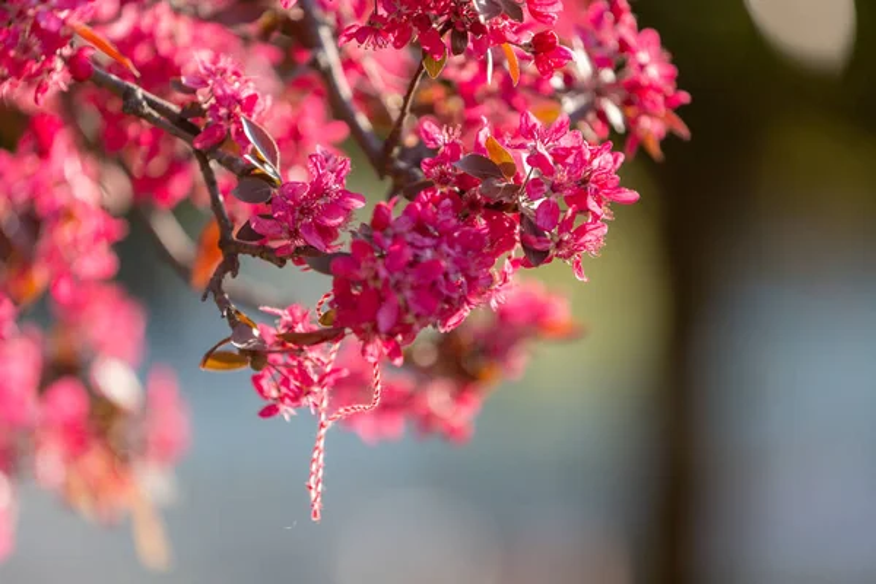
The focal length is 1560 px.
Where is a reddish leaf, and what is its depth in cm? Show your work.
Location: (206, 256)
Edges: (199, 288), (215, 219)
Size in the image = √((215 − 199)² + (288 − 219)²) = 71 px
Physical size ≈ 5.0 cm
Distance from the camera = focal length × physical size ÷ size in the image = 1560 × 5.0 ÷ 71 = 109.9 cm
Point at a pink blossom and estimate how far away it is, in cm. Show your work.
Location: (313, 206)
Edges: (279, 240), (349, 161)
Size in the image = √((349 − 279)² + (240 − 161)²) = 106 px
Physical size ≈ 5.1 cm
Distance from the camera = focal length × physical size ÷ size in the image = 1560 × 5.1 ÷ 106 = 75.1 cm
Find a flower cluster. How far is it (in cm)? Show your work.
Location: (413, 273)
Edges: (339, 326), (482, 221)
Size in the image = √((482 − 339)² + (326 − 221)²) = 177 px
Physical size ≈ 8.0 cm
Distance from the camera = focal length × physical size ÷ size in the image = 1560 × 8.0 ÷ 177 = 70.5 cm
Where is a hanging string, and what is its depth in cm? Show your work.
Location: (321, 443)
Edges: (313, 519), (324, 297)
Size in the image = √((324 − 313)² + (519 − 297)²) = 222 px
Physical size ≈ 11.2 cm
Distance from the camera = focal length × physical size ÷ size in the image = 1560 × 11.2 ÷ 222 = 78.7 cm
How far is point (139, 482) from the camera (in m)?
1.351
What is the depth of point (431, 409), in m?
1.277
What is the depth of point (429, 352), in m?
1.241
